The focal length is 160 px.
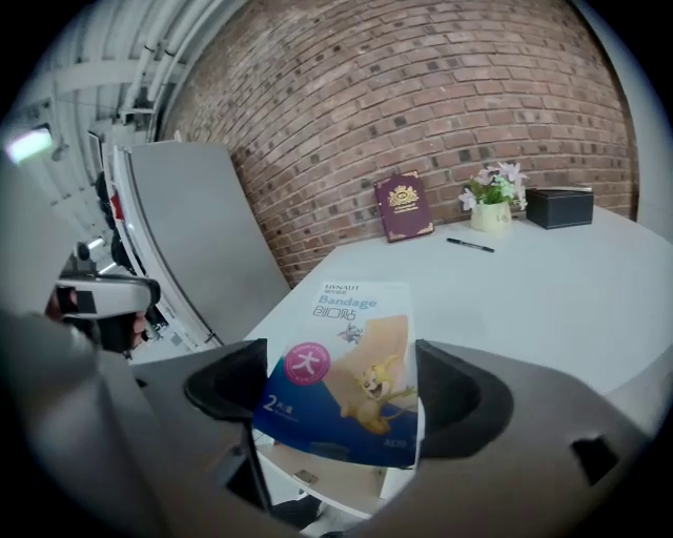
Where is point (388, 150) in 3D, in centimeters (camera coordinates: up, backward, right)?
(40.9, -49.1, 17.8)

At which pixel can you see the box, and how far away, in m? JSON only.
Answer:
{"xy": [347, 368], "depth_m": 0.076}

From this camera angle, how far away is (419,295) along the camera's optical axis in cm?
27.8

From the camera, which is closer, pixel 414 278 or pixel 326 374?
pixel 326 374

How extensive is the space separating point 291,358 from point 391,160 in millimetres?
643

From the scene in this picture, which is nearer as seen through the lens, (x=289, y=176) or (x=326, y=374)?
(x=326, y=374)

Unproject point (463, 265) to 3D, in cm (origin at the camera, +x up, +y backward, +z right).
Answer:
(-0.5, -29.3, 26.9)

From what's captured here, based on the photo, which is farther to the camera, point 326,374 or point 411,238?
point 411,238

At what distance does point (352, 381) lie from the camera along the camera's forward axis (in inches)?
2.74

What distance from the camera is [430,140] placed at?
41.9 centimetres

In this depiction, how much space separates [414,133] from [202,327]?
1.058 m

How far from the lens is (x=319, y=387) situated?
2.72 inches

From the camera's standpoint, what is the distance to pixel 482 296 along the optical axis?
20.8 cm

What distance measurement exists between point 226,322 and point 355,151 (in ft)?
2.865

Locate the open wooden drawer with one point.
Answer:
(325, 471)

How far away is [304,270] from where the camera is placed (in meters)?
0.926

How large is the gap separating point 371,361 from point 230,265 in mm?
757

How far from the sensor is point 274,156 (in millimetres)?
646

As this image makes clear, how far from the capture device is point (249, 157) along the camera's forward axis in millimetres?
690
